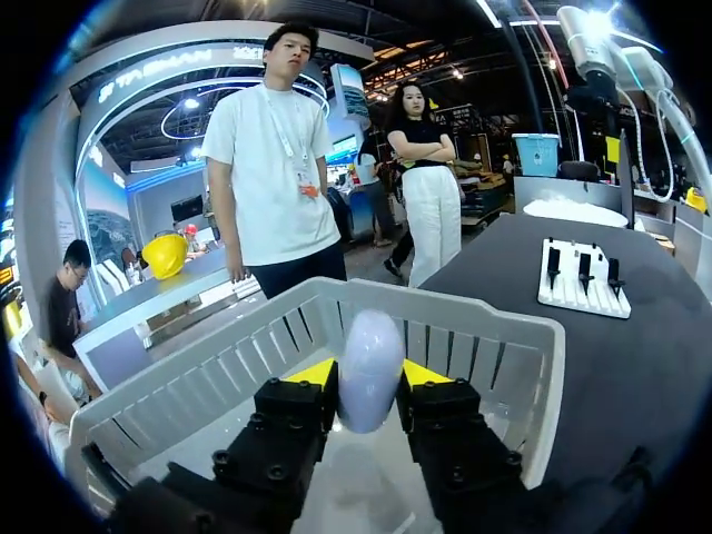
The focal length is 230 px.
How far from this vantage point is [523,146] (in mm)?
1182

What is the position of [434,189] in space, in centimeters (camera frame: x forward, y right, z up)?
(119.2, 37.0, 45.2)

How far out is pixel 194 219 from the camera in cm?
426.4

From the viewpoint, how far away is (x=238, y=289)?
7.605 feet

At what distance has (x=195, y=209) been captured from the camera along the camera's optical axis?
4.256 m

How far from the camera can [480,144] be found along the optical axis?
4954 millimetres

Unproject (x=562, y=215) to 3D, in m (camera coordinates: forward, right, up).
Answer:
(0.784, 0.910, 0.265)

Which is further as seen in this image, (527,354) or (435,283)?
(435,283)

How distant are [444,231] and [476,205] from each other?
6.541ft

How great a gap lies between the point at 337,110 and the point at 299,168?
313.6cm

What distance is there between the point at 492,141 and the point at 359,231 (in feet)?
15.485

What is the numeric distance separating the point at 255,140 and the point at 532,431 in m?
0.832

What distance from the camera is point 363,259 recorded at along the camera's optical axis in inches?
111.45

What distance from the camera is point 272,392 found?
7.4 cm

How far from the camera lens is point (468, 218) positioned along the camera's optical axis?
2898mm

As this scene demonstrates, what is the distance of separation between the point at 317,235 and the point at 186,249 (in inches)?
26.06

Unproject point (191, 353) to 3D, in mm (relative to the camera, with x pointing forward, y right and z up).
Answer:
(144, -143, -66)

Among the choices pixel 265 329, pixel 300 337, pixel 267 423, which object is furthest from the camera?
pixel 300 337

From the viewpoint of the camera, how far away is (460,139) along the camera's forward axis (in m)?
5.261

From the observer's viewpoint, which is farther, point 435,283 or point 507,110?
point 507,110

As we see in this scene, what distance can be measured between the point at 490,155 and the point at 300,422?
672.2 cm

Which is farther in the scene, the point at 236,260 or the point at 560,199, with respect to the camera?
the point at 560,199

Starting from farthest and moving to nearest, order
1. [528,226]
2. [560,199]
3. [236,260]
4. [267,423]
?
1. [560,199]
2. [236,260]
3. [528,226]
4. [267,423]
